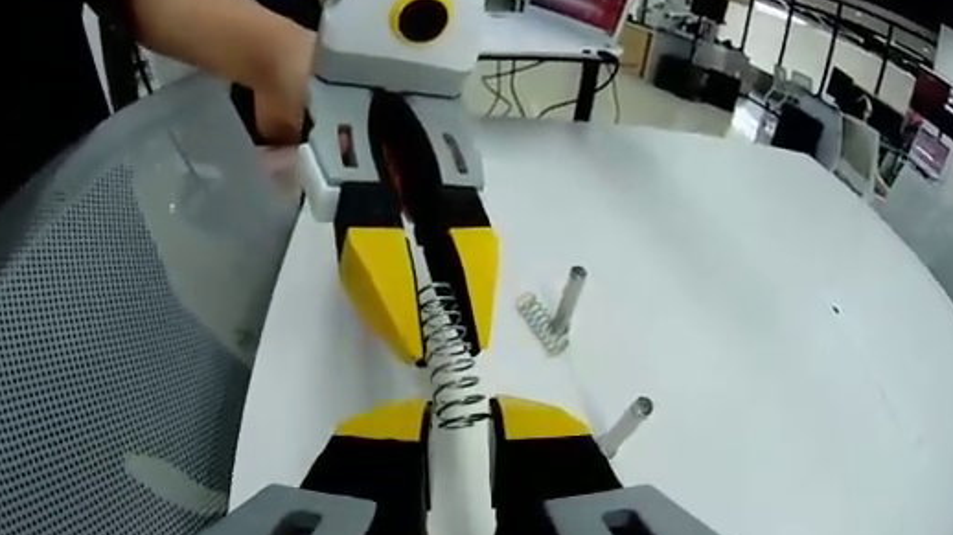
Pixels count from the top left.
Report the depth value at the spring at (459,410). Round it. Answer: approximately 11 cm
